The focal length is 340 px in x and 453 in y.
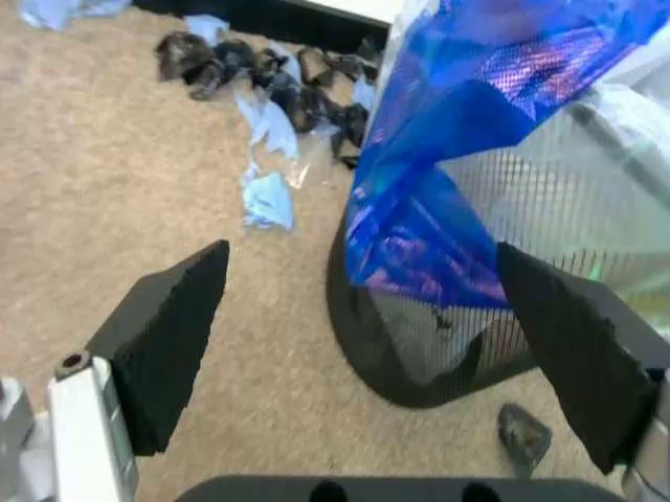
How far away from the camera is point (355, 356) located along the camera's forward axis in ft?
1.09

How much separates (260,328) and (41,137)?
25.2 centimetres

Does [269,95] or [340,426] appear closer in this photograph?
[340,426]

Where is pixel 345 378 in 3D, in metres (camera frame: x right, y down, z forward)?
(0.011, 0.093, 0.337)

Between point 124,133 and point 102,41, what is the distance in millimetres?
104

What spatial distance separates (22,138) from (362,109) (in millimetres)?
380

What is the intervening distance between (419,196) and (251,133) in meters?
0.28

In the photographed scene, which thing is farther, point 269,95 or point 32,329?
point 269,95

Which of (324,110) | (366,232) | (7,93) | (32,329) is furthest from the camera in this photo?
(324,110)

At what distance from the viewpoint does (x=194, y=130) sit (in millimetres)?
381

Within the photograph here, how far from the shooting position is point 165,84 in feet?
1.28

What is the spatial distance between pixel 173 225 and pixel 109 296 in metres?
0.07

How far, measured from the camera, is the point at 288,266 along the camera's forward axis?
359 mm

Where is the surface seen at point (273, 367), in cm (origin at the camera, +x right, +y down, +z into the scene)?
(-5.7, 8.0, 31.5)

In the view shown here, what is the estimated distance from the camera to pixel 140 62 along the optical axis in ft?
1.28

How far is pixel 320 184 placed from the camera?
1.360 feet

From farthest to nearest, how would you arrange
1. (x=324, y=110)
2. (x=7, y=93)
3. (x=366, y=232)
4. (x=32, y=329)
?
(x=324, y=110), (x=7, y=93), (x=32, y=329), (x=366, y=232)

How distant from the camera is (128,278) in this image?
0.983ft

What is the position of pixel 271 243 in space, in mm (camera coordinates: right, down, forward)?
(-67, -8, 362)

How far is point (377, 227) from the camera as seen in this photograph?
0.21 meters

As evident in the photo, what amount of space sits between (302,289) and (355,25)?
31.9 centimetres

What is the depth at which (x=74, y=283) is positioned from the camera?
283 millimetres
